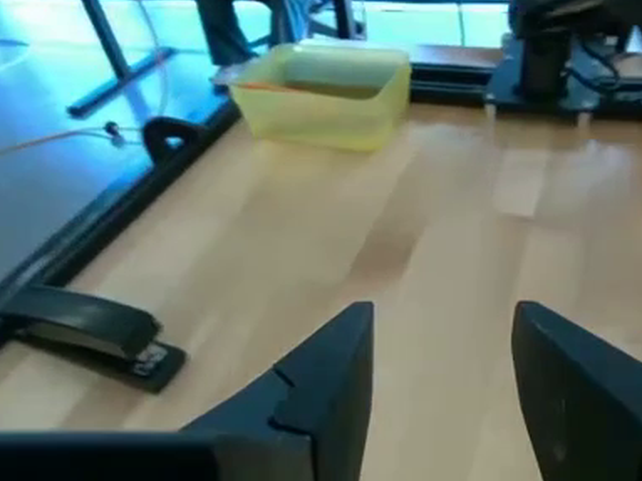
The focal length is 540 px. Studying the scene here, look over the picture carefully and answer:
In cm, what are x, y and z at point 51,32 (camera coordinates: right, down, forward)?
(-171.4, -133.9, 373.5)

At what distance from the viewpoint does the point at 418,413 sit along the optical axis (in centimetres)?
35.7

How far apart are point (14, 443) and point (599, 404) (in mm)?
62

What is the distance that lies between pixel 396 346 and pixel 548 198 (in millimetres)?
221

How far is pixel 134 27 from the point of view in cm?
357.9

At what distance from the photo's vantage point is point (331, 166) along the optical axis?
597 millimetres

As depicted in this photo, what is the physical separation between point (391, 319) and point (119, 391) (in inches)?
8.11

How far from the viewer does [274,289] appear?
1.542ft

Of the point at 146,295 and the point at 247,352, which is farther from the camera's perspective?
the point at 146,295

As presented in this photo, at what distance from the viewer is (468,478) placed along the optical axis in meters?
0.318

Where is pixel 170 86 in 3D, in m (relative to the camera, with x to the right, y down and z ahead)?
(-0.762, -0.795, 2.917)

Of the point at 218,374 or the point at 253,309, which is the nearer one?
the point at 218,374

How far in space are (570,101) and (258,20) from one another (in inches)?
95.12

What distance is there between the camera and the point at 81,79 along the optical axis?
3.161 m

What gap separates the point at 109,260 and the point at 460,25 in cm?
260.7

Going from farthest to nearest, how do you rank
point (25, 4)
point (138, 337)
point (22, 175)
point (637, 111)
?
point (25, 4)
point (22, 175)
point (637, 111)
point (138, 337)

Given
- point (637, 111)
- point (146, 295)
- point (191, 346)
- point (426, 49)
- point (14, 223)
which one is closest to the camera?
point (191, 346)

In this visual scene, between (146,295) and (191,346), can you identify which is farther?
(146,295)

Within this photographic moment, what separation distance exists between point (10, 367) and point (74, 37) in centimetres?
365.1

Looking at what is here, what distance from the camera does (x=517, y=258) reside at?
0.444 metres

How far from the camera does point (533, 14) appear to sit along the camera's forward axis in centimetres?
52.9

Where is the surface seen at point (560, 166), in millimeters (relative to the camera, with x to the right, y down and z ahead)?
(245, -76, 528)

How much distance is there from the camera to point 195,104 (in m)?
2.707
